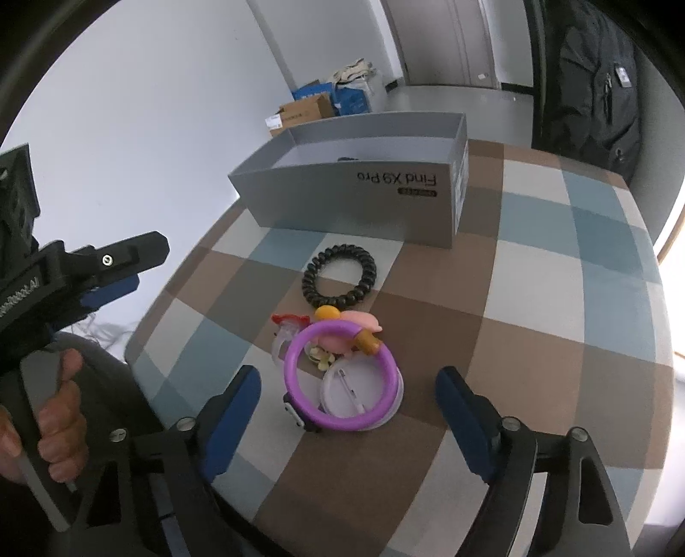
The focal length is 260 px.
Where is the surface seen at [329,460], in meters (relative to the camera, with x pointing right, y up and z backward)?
(-0.009, -0.077, -0.108)

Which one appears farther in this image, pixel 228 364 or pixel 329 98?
pixel 329 98

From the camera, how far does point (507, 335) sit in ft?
0.38

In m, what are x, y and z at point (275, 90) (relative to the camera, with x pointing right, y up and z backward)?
(-0.351, 0.979, -0.930)

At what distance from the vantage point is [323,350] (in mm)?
135

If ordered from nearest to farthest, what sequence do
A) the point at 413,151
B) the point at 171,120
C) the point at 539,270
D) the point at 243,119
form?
the point at 539,270 < the point at 413,151 < the point at 171,120 < the point at 243,119

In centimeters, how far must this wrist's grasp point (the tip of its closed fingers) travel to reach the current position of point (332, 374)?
1.0

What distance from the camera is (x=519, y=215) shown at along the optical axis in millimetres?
158

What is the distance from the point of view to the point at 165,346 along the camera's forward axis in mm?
185

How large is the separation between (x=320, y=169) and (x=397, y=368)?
124 millimetres

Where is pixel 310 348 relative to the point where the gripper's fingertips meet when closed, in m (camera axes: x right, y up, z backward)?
(-0.022, 0.009, -0.011)

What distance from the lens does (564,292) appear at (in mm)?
117

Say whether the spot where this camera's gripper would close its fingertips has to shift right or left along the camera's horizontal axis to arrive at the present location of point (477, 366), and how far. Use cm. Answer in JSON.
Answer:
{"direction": "right", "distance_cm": 6.0}

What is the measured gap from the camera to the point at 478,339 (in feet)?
0.40

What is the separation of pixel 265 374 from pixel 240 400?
6.0cm

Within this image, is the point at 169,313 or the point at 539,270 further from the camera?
the point at 169,313

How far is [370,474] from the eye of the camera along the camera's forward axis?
0.326 ft

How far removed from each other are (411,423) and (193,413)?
13.7 centimetres

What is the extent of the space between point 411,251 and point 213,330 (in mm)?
152

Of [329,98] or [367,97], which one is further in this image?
[367,97]

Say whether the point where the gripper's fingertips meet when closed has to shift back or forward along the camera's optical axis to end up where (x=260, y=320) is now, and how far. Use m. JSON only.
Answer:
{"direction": "forward", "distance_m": 0.041}

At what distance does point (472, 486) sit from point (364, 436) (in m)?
0.06

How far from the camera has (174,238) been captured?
0.83 meters

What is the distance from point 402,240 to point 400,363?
3.37 inches

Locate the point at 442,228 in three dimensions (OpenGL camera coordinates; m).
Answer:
(0.056, 0.042, -0.149)

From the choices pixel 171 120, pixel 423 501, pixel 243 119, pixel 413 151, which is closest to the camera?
pixel 423 501

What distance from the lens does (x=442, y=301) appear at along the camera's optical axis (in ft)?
0.46
